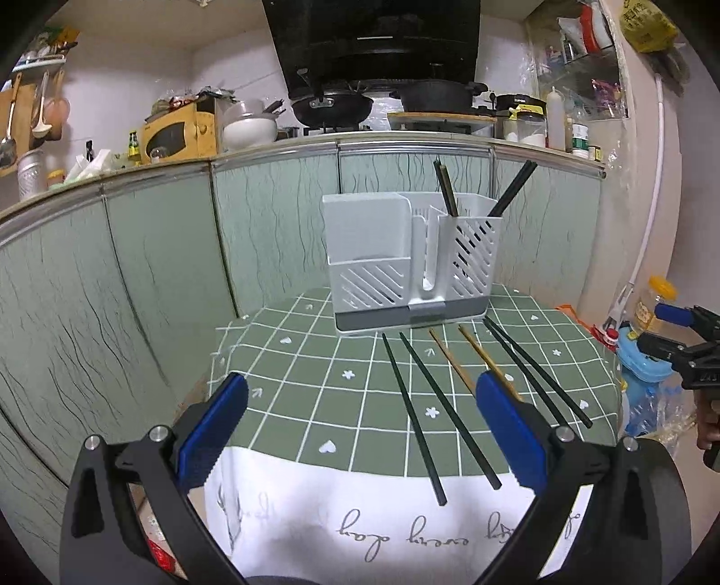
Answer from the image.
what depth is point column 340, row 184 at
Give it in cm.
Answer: 76.0cm
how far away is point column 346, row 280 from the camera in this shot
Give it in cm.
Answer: 34.6cm
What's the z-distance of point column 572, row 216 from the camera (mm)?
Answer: 674mm
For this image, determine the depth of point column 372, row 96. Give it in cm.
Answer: 107.0cm
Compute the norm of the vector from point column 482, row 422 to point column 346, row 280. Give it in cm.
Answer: 23.0cm
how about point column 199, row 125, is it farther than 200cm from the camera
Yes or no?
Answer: No
